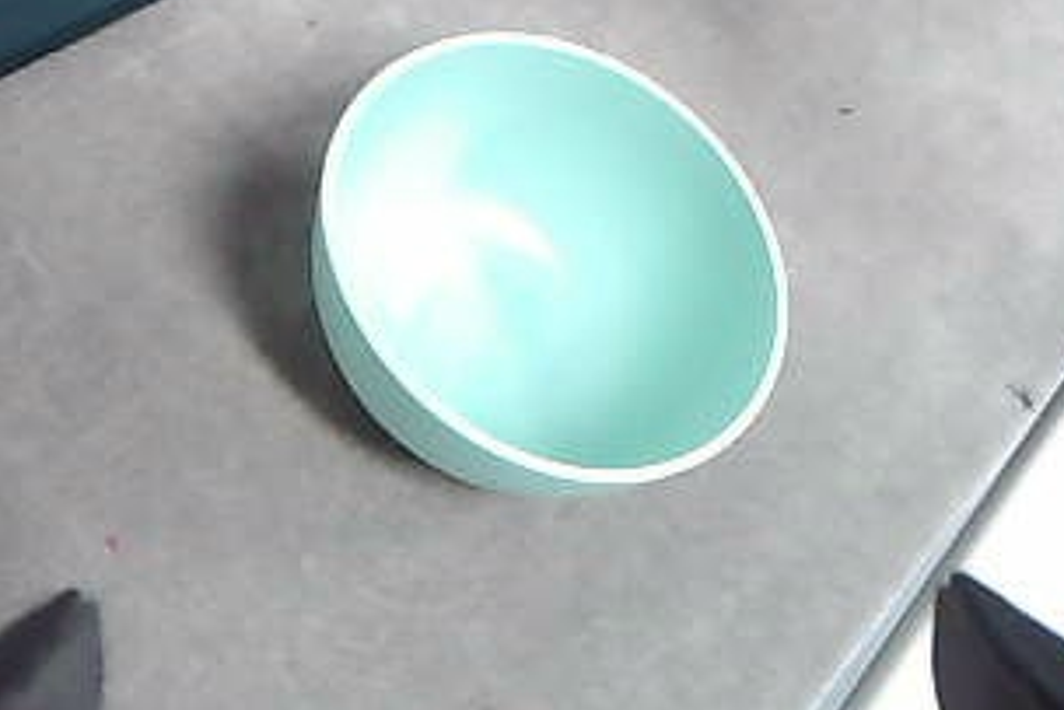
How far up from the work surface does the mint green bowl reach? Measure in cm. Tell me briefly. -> I'd say 5 centimeters.
